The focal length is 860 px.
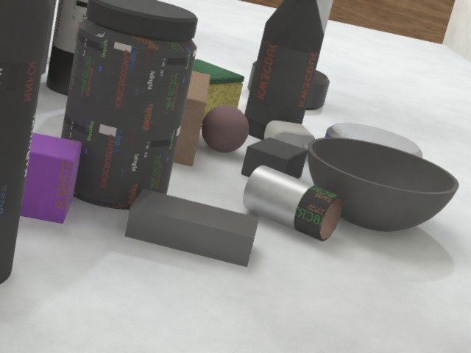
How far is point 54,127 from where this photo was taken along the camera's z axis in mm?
690

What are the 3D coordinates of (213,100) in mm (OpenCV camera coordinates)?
(-20, -72, 811)

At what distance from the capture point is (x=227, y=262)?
1.696ft

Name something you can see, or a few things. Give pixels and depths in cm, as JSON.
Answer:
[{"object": "jar", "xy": [128, 97], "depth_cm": 52.8}, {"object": "battery", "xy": [293, 202], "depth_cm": 57.6}]

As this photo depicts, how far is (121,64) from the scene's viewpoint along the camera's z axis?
52.1cm

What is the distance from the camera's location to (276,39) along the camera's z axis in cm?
76.4

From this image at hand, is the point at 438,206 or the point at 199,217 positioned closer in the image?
the point at 199,217

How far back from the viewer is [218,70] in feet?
2.745

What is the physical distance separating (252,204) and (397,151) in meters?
0.154

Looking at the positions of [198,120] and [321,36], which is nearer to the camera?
[198,120]

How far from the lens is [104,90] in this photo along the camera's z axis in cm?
52.8

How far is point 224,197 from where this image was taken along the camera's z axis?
62.3cm

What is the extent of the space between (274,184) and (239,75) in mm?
274

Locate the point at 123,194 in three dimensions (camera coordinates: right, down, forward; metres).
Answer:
(-0.071, 0.011, 0.549)

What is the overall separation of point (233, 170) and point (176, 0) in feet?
2.969

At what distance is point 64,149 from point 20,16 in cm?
14.9

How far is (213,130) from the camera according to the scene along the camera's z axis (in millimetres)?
705

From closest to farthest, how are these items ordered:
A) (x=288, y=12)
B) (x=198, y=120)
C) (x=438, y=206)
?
(x=438, y=206), (x=198, y=120), (x=288, y=12)
